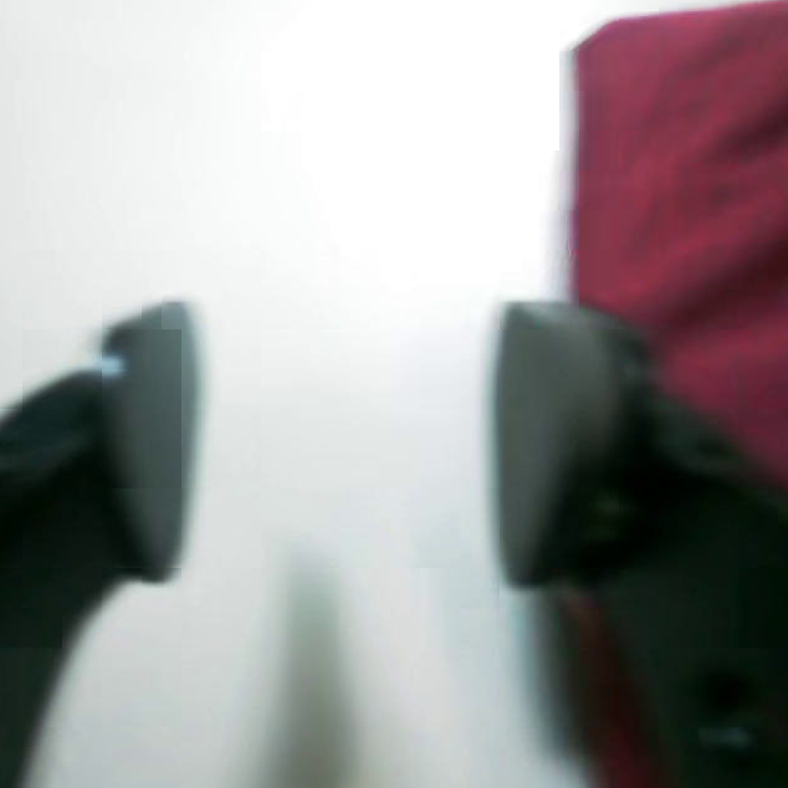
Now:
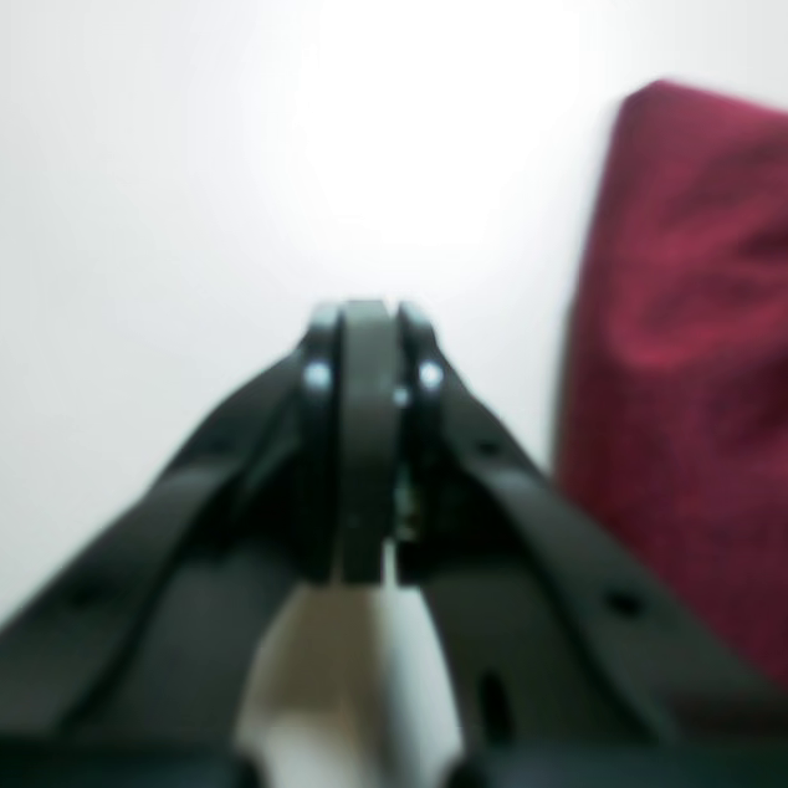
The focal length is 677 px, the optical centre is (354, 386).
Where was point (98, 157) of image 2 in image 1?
[124, 300]
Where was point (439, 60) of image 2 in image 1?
[366, 120]
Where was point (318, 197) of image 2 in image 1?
[293, 271]
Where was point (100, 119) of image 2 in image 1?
[119, 271]
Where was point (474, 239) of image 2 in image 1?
[434, 260]
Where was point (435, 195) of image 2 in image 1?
[390, 234]
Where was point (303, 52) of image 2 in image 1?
[256, 159]
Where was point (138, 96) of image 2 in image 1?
[143, 242]
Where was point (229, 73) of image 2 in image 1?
[204, 199]
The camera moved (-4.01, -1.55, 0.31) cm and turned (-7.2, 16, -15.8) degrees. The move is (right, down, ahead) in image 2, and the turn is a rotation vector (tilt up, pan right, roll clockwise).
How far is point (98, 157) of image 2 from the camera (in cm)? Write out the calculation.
In image 1: (124, 300)
Lens distortion: small
Corrected for the turn = (124, 300) rotated by (7.2, -16, 15.8) degrees = (-72, 92)
Shift in x = -72 - 98 = -170 px
Pixels from centre = -72 - 354 = -426 px
Depth = (focal length × move right - pixels from centre × move ahead) / shift = (677 × (-4.01) - (-426) × 0.31) / (-170) = (-2714.77 - (-132.06)) / (-170) = -2582.71 / (-170) = 15.2 cm
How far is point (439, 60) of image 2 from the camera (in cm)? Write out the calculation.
In image 1: (366, 120)
Lens distortion: small
Corrected for the turn = (366, 120) rotated by (7.2, -16, 15.8) degrees = (262, -2)
Shift in x = 262 - 439 = -177 px
Pixels from centre = 262 - 354 = -92 px
Depth = (focal length × move right - pixels from centre × move ahead) / shift = (677 × (-4.01) - (-92) × 0.31) / (-177) = (-2714.77 - (-28.52)) / (-177) = -2686.25 / (-177) = 15.2 cm
